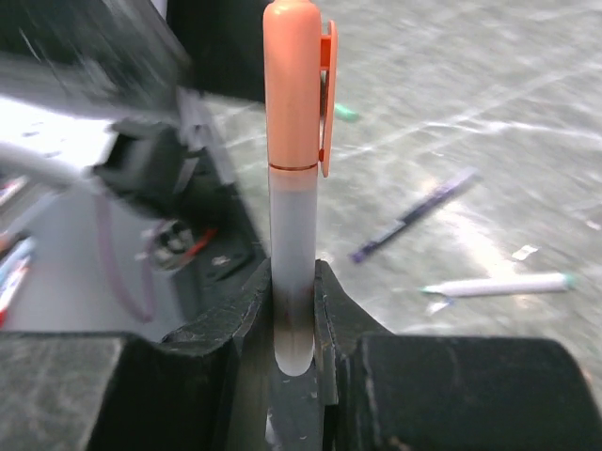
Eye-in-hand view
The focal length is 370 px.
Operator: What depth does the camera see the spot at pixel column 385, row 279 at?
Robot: 0.344 meters
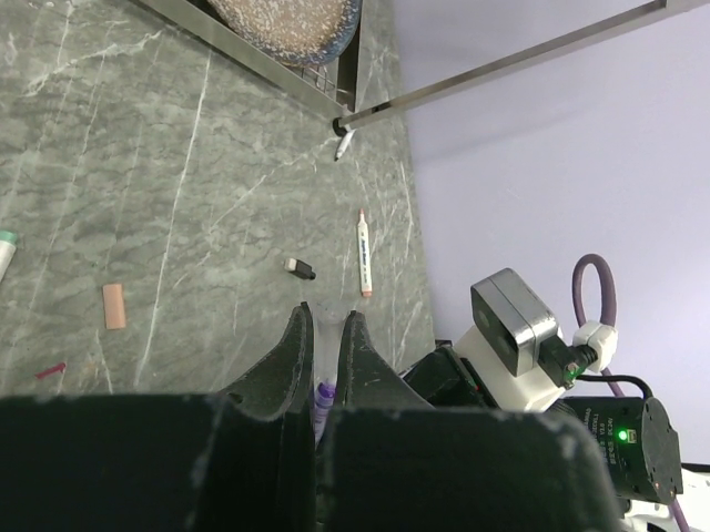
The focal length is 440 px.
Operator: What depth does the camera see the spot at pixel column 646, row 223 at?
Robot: 0.586 meters
